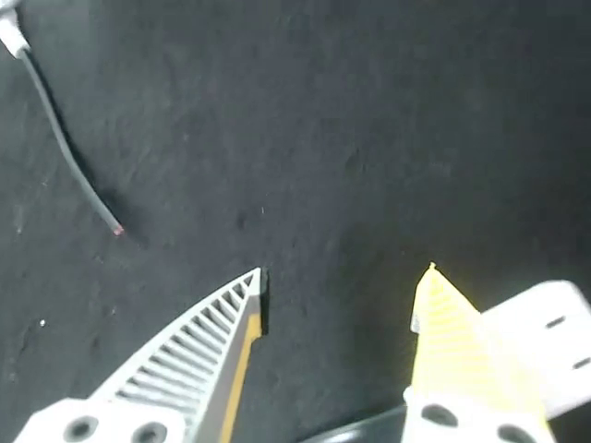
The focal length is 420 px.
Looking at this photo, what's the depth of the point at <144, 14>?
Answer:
The camera is 8.0 inches from the point at <144, 14>.
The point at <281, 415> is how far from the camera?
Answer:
Estimated at 6.0 inches.
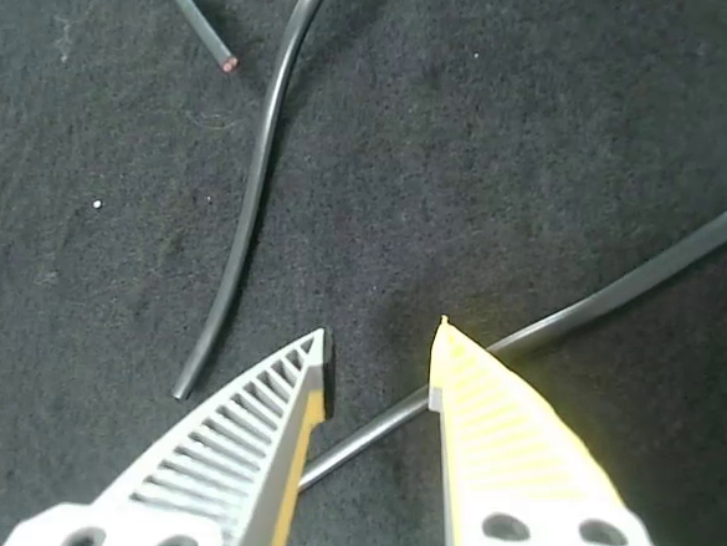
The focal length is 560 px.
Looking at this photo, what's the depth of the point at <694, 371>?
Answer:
The camera is 4.6 inches from the point at <694, 371>.
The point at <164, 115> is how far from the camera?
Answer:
Estimated at 6.1 inches.
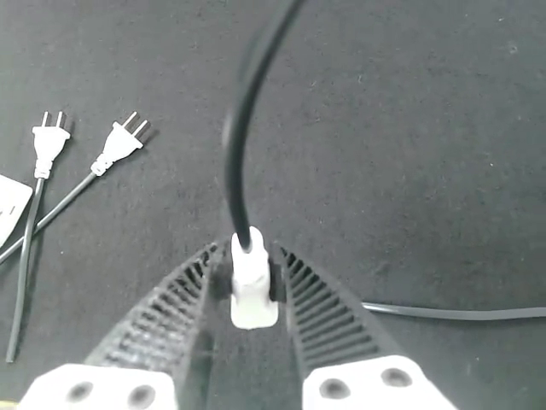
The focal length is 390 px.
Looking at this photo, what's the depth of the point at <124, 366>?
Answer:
The camera is 3.2 inches from the point at <124, 366>.
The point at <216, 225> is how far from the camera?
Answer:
Estimated at 9.7 inches.
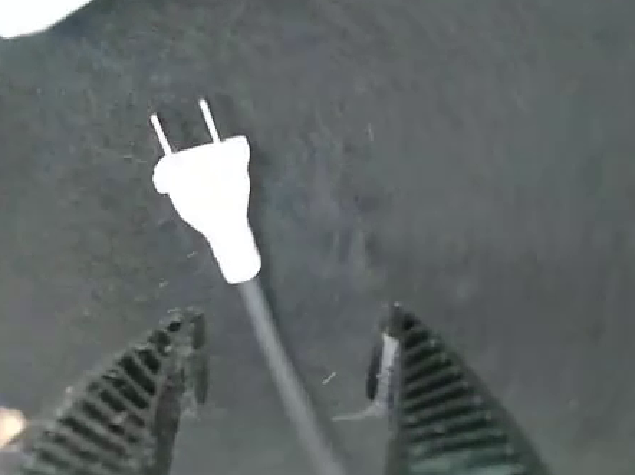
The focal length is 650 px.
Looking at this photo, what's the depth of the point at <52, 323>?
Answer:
The camera is 7.9 inches from the point at <52, 323>.
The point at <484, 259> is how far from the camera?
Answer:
Estimated at 7.0 inches.
